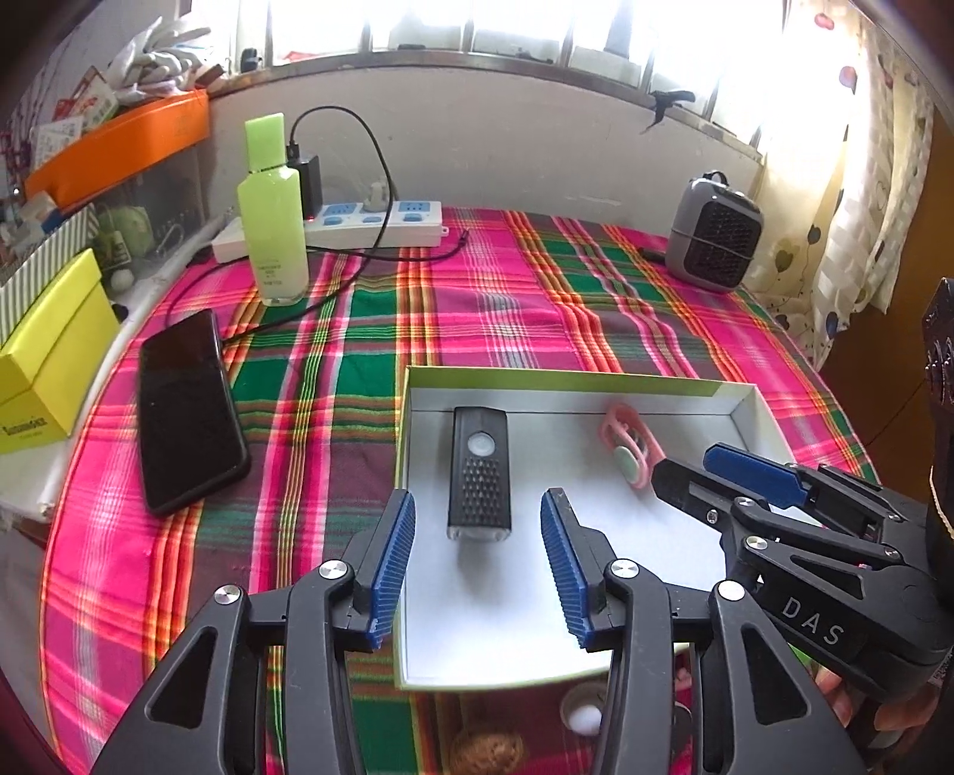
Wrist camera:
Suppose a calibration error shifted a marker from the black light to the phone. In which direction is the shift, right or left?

Left

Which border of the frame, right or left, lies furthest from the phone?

Right

